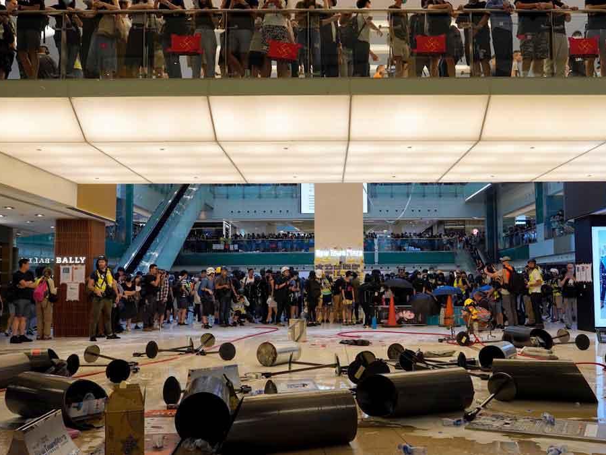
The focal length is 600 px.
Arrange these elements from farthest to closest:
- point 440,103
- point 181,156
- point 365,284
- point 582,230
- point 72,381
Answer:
1. point 365,284
2. point 582,230
3. point 181,156
4. point 440,103
5. point 72,381

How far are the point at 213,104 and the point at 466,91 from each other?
4.00 meters

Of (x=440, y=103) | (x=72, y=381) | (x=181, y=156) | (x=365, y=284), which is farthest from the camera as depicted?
(x=365, y=284)

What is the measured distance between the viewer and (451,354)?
30.4 ft

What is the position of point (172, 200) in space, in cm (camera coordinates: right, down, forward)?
(-618, -127, 2868)

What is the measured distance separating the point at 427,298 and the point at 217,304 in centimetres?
659

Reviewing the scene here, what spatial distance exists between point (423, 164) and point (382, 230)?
37.8 meters

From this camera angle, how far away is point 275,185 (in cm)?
3888

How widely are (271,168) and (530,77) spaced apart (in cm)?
579

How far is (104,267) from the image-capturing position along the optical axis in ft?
44.6

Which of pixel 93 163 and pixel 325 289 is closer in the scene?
pixel 93 163

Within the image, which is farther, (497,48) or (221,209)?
(221,209)

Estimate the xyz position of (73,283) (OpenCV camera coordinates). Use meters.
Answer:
(-5.90, 1.44, 15.73)

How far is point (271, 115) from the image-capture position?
32.2 feet

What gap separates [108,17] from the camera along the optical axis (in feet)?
33.6

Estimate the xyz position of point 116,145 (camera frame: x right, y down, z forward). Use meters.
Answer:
(-3.37, -1.48, 11.05)

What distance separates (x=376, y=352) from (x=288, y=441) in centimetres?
670

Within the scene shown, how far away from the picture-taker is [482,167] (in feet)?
42.1

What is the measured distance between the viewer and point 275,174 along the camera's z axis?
534 inches

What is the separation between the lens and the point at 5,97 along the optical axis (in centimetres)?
942

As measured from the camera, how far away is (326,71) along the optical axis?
968 cm

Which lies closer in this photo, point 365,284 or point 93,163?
point 93,163

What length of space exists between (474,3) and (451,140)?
2.44 m
